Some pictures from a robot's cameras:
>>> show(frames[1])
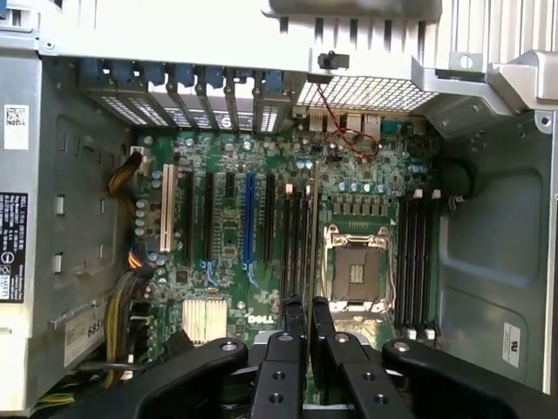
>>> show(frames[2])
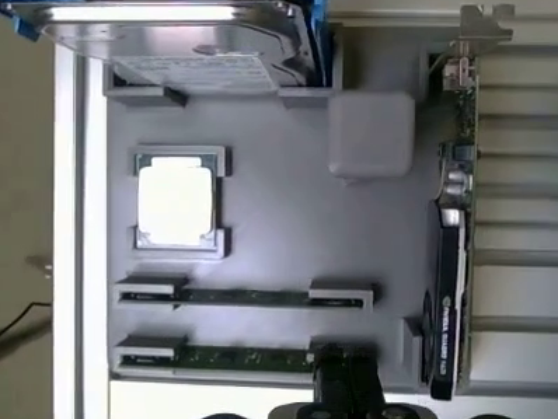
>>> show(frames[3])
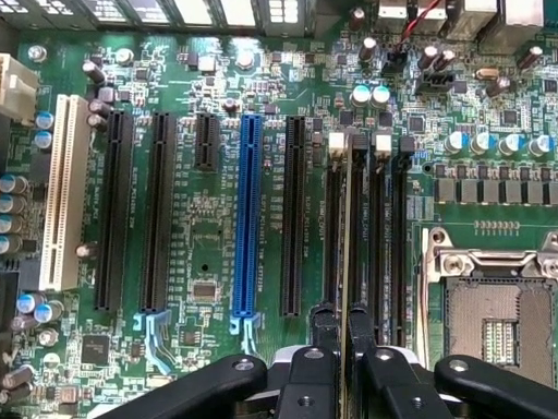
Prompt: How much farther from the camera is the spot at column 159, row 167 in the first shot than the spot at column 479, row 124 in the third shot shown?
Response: 0.15 meters

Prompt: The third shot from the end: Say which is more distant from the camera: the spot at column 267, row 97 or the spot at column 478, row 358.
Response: The spot at column 478, row 358

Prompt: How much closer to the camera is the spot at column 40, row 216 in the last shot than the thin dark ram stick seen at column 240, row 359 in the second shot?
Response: 0.11 meters

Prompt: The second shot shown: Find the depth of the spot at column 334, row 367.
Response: 0.15 meters

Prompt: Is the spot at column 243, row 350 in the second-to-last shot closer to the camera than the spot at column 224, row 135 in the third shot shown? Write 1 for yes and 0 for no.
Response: 0

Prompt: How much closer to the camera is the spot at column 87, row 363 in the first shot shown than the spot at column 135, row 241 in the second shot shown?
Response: 0.06 meters

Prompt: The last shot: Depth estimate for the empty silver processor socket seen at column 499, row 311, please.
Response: 0.19 meters

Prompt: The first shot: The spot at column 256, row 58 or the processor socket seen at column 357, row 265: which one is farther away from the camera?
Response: The processor socket seen at column 357, row 265

